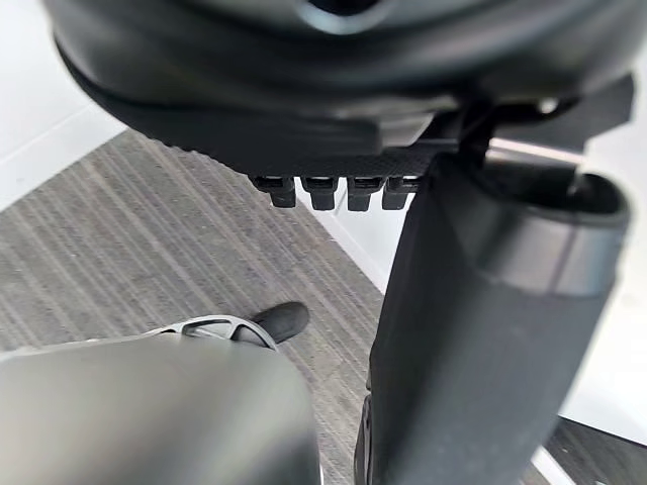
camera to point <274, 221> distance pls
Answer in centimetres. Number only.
61.9
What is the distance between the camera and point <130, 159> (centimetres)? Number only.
59.5
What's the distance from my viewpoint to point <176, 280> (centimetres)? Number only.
57.5
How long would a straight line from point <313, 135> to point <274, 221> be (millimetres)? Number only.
579
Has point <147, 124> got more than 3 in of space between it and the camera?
no
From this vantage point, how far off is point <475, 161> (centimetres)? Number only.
4.8
